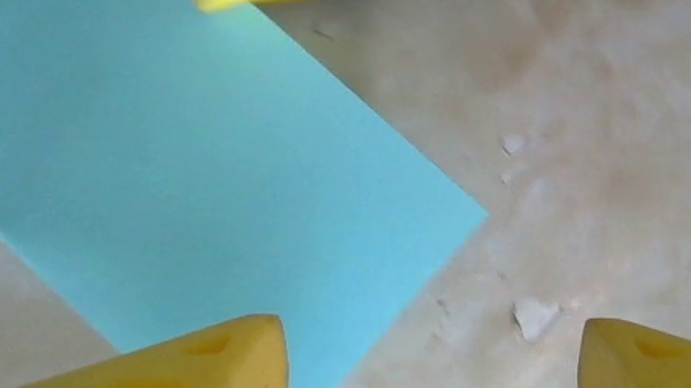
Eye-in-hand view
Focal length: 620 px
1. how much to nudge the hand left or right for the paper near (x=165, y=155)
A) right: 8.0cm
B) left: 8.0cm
B)
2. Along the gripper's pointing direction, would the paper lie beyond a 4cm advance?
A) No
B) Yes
B)
